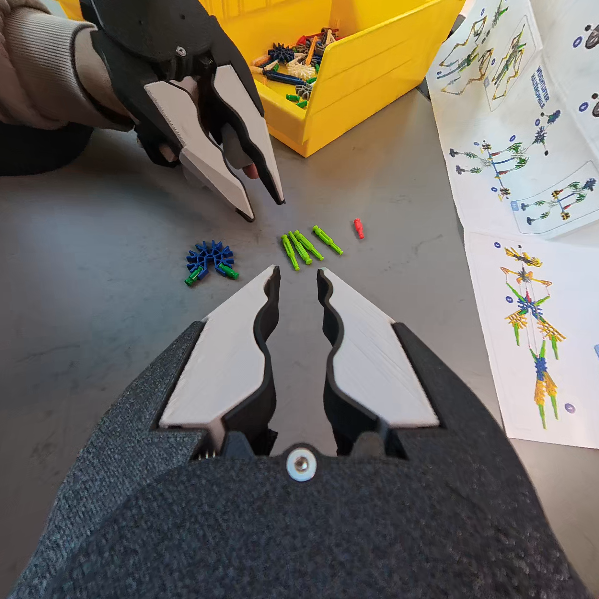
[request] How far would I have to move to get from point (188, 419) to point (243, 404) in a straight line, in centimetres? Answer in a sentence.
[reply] Between point (188, 419) and point (243, 404), the distance is 1.3 centimetres.
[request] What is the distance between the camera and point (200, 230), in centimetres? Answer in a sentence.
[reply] Looking through the camera, point (200, 230) is about 23.6 centimetres away.
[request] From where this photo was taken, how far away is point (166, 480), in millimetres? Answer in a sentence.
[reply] Along the camera's viewing axis, point (166, 480) is 50 millimetres out.
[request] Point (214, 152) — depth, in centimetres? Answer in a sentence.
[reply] The range from the camera to point (214, 152) is 18.4 centimetres.
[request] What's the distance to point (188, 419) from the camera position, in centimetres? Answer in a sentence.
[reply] The z-distance from the camera to point (188, 419) is 6.4 centimetres.
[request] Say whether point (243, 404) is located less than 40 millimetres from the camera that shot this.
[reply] No.
